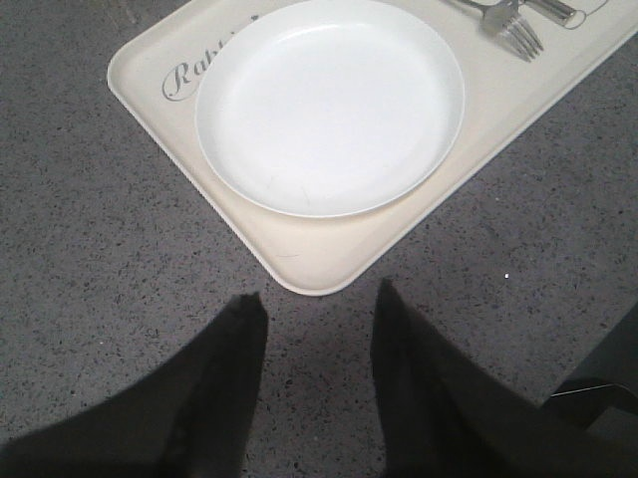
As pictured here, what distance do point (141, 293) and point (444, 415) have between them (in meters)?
0.27

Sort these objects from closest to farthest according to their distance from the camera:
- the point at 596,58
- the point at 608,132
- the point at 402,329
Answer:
the point at 402,329 → the point at 608,132 → the point at 596,58

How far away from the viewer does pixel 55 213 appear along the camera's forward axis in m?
0.35

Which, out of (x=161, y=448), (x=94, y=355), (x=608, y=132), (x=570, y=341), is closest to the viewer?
(x=161, y=448)

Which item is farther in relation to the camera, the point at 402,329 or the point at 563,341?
the point at 563,341

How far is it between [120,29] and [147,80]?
0.232 feet

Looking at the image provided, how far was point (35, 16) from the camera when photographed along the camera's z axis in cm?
44.5

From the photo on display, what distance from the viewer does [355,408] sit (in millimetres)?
268

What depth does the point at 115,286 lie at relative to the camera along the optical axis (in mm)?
318

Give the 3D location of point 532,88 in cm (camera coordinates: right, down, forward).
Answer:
(14.8, -8.9, 34.2)

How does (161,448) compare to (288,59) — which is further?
(288,59)

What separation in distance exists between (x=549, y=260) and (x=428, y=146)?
10.3 cm

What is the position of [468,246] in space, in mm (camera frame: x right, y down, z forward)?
(91, 18, 300)

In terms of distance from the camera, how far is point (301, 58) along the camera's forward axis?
1.238 ft

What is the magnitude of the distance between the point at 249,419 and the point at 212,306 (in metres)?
0.20

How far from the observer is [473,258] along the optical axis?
11.66 inches

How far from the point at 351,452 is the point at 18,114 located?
35.7cm

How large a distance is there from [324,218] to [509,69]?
0.568 ft

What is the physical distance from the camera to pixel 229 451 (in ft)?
0.30

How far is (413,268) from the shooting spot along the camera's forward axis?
0.30m

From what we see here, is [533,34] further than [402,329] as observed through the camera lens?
Yes

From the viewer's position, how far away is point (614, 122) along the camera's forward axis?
0.32 m

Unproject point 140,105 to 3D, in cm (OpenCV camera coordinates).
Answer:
(-13.8, -8.6, 37.8)
